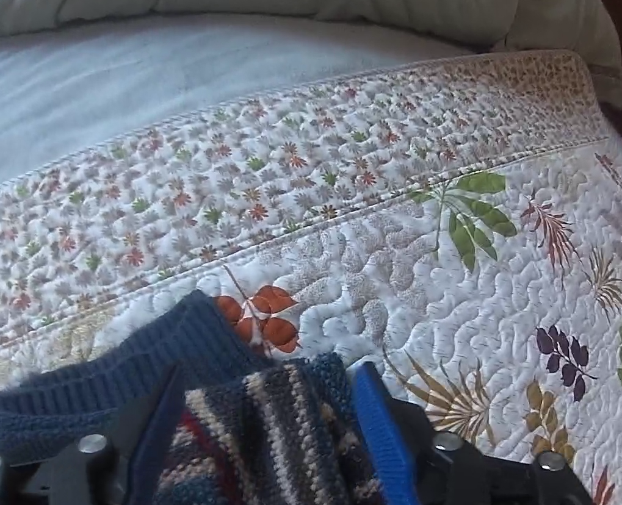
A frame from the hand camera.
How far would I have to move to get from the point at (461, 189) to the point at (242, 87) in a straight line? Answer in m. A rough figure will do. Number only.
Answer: 0.24
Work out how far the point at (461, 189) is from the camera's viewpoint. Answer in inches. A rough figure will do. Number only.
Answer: 13
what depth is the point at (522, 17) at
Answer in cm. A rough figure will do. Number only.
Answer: 41
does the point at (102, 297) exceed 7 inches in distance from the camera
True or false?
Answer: true
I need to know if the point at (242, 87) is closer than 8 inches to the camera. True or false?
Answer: false
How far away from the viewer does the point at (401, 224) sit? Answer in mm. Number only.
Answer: 311
